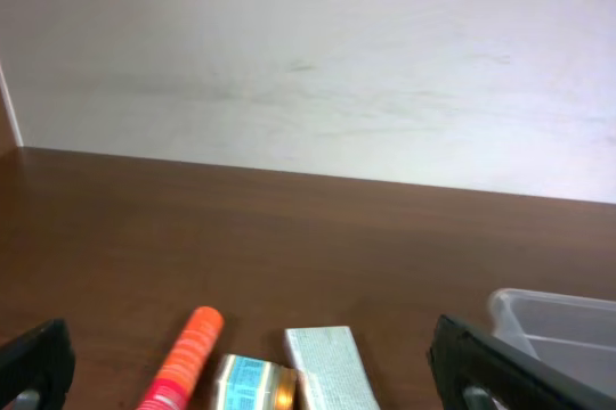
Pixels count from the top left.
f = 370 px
**Suppose you stand behind the camera facing the same way. Which shoulder, left or right, is the container @ <559, 326> closer to?**
right

**If you swept your gaze across the photo from one side edge to the other, which edge, right or left, should you start from to reach the orange tube @ <177, 377> as late as possible?**
right

